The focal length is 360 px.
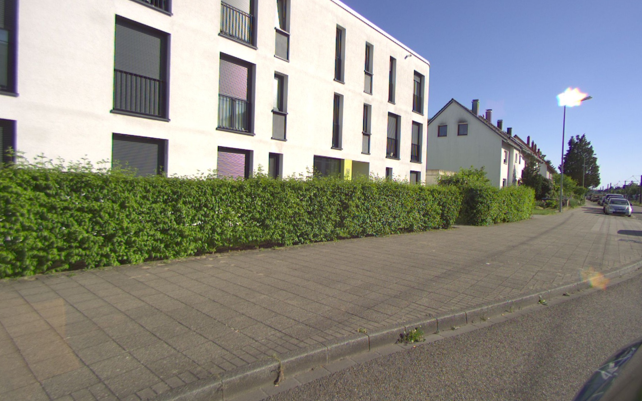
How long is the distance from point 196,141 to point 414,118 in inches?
553

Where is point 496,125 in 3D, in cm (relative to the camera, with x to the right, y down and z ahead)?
(2012, -831, 4085)

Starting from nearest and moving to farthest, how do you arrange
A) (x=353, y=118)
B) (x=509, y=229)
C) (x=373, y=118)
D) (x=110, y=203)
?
(x=110, y=203)
(x=509, y=229)
(x=353, y=118)
(x=373, y=118)

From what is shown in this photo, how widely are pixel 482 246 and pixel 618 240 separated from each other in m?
5.98

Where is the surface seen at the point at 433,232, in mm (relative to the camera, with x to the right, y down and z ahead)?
(3453, 948, 10989)

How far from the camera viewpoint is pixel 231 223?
286 inches

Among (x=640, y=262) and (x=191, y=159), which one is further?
(x=191, y=159)

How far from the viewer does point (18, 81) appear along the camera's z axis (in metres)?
7.49

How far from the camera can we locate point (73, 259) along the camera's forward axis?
212 inches

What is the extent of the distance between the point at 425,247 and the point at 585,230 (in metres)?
9.25

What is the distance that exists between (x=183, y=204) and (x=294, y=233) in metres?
2.66

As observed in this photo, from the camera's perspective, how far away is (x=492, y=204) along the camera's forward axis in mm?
14621

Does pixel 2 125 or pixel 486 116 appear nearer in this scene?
pixel 2 125

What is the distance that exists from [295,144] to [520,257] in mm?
8636

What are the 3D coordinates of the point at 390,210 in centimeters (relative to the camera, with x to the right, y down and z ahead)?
(199, 28, 1028)

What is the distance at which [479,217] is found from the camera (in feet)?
47.3

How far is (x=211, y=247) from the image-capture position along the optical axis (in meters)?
7.05

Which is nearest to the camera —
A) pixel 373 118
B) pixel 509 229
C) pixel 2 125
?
pixel 2 125

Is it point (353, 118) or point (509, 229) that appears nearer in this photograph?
point (509, 229)

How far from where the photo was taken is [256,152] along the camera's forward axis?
12.3m

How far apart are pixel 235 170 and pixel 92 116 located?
14.4 ft

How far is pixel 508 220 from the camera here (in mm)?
16725

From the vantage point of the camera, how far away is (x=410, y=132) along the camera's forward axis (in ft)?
67.4
